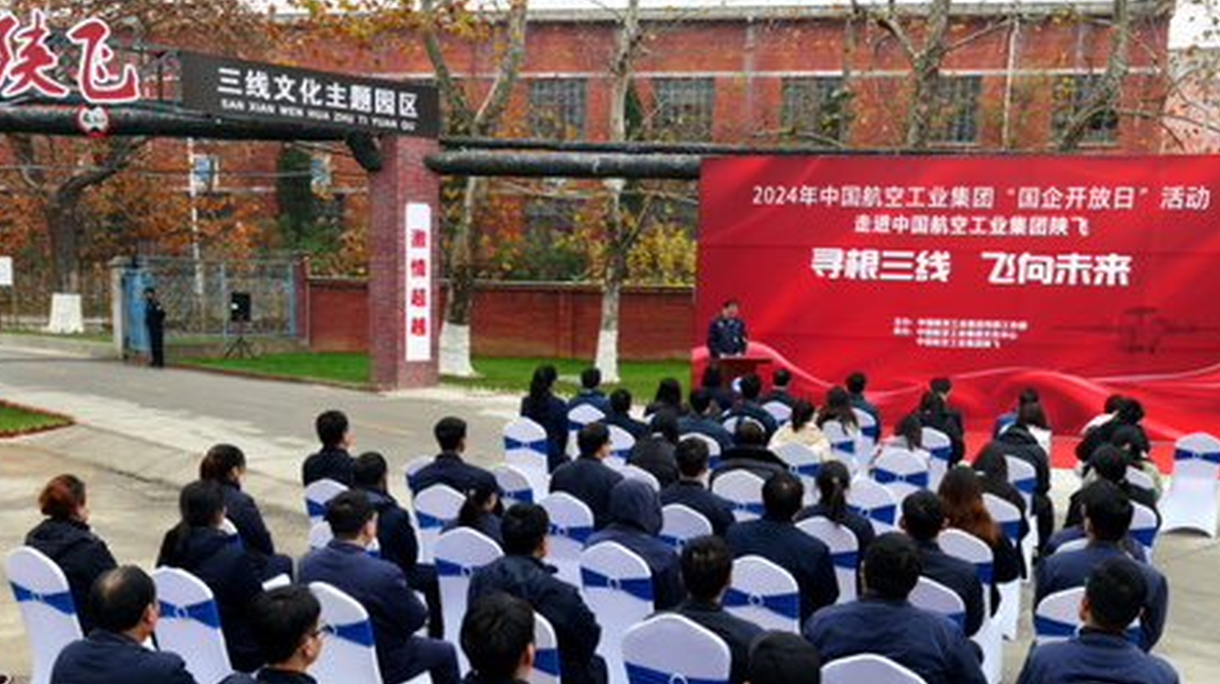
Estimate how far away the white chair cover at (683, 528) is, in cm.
644.7
